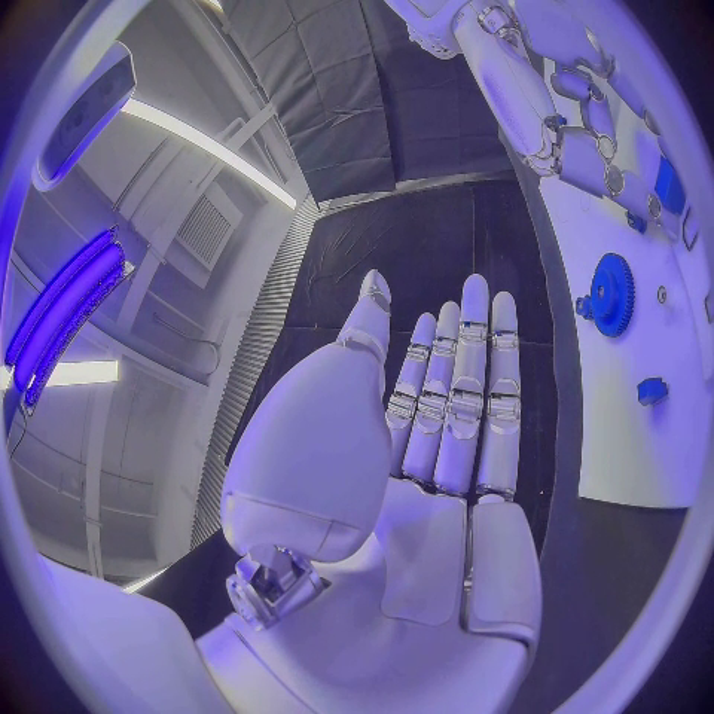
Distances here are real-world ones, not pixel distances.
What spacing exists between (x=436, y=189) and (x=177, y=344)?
7.749 feet

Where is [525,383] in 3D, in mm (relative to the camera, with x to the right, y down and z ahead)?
(556, 62, 539)

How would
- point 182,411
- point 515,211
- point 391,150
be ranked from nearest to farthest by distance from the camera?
1. point 515,211
2. point 391,150
3. point 182,411

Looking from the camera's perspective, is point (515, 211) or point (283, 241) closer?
point (515, 211)

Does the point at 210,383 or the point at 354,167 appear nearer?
the point at 354,167

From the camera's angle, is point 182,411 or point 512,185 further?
point 182,411

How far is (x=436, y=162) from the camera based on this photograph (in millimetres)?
1033

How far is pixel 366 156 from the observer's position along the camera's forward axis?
102.6 cm

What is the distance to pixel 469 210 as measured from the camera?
865mm

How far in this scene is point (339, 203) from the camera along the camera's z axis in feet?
4.66

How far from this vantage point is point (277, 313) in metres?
1.29

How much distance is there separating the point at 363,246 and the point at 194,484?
1.77m

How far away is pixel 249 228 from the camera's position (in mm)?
2002

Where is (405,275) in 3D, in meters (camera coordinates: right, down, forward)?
(0.213, -0.315, 0.898)

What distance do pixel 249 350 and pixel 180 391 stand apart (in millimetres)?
803

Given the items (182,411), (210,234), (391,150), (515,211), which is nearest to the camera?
(515,211)

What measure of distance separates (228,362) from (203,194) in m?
1.54

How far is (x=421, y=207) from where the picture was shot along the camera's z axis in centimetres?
101.9

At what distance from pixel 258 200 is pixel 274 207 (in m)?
0.33

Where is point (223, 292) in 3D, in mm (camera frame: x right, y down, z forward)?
(-1406, -561, 1771)

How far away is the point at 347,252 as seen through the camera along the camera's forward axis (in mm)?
1152

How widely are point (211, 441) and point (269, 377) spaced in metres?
0.67

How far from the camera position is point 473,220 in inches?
32.68
